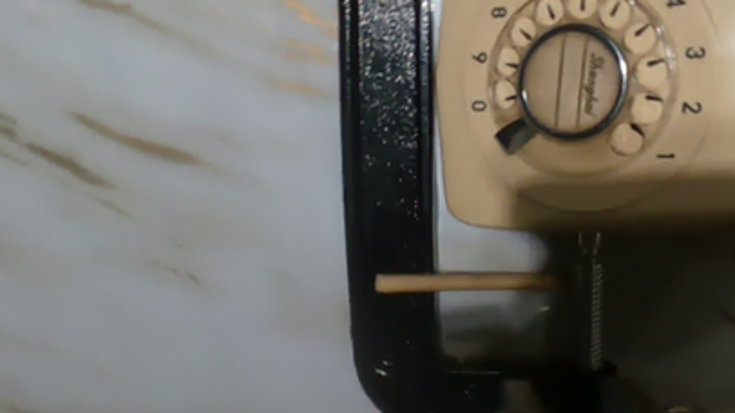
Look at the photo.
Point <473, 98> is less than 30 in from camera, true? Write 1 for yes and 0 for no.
1
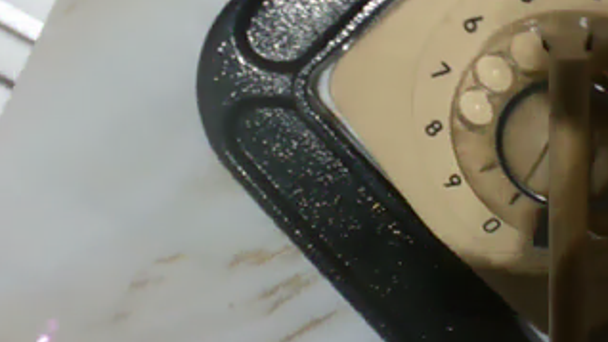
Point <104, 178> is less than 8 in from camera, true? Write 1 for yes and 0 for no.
0
